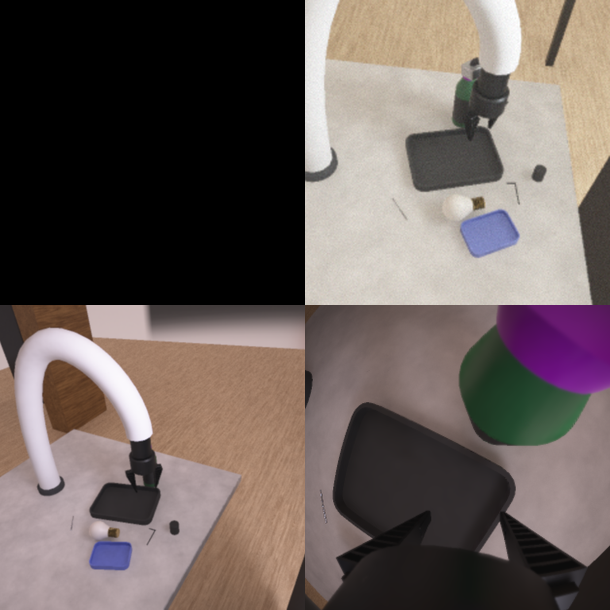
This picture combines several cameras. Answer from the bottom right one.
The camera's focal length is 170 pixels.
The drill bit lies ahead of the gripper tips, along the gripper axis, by 45 millimetres.
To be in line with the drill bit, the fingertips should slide 232 millimetres to the left.
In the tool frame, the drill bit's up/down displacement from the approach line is 26 millimetres down.
